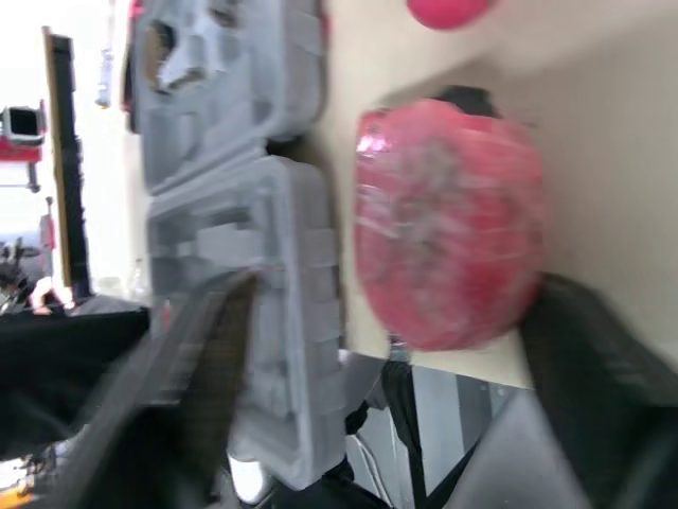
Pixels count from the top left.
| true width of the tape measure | 0.043 m |
